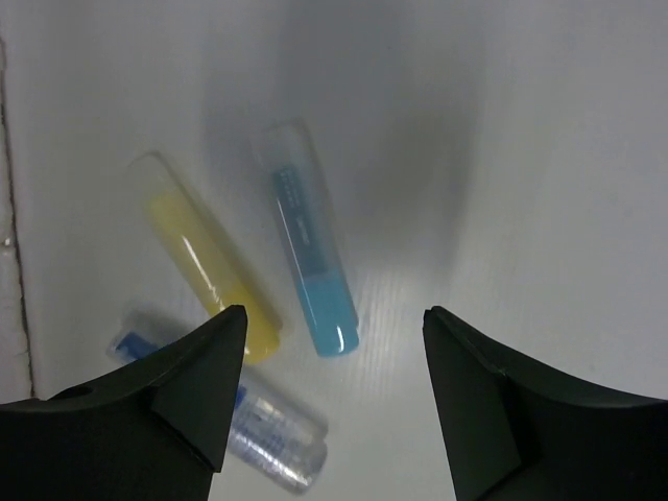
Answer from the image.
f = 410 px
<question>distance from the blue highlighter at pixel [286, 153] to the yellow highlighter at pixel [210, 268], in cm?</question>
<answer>7.2 cm</answer>
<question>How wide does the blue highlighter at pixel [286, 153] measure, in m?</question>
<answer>0.025 m</answer>
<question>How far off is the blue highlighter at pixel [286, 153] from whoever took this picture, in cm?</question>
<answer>20.3 cm</answer>
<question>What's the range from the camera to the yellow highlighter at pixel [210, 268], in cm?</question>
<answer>21.6 cm</answer>
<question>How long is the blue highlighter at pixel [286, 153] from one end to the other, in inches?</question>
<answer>4.8 in</answer>
